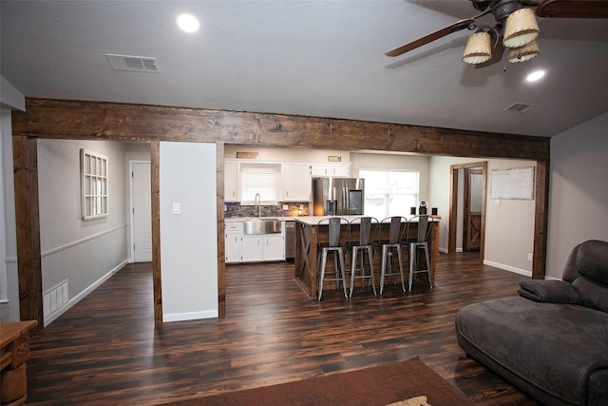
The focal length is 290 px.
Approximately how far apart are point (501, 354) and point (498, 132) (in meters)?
3.66

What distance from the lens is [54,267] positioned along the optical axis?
11.1 feet

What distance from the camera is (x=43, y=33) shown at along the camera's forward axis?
221cm

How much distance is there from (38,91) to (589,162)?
710 centimetres

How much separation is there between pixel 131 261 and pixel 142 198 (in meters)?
1.33

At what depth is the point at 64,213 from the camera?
361 cm

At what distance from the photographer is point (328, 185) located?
6398mm

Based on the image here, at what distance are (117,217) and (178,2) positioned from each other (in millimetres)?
4572

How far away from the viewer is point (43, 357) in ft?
8.45

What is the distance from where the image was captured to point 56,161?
348 centimetres

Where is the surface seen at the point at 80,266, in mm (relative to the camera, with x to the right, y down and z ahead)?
(-3030, 862, 3980)

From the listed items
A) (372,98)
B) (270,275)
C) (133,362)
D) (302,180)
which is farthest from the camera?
(302,180)

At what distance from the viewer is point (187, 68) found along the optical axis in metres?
2.68

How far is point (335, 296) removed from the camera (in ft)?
13.5

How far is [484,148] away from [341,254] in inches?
112

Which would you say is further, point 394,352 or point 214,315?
point 214,315

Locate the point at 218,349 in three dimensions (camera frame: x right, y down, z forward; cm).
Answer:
(-80, 135, 272)

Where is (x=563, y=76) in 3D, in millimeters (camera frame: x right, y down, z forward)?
(2922, -1421, 3305)

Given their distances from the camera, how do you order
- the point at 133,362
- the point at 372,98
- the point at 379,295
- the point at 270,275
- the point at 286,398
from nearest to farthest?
the point at 286,398
the point at 133,362
the point at 372,98
the point at 379,295
the point at 270,275

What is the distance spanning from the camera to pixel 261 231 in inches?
235

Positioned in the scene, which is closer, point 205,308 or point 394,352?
point 394,352

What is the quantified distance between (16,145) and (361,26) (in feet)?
11.3

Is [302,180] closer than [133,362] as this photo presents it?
No
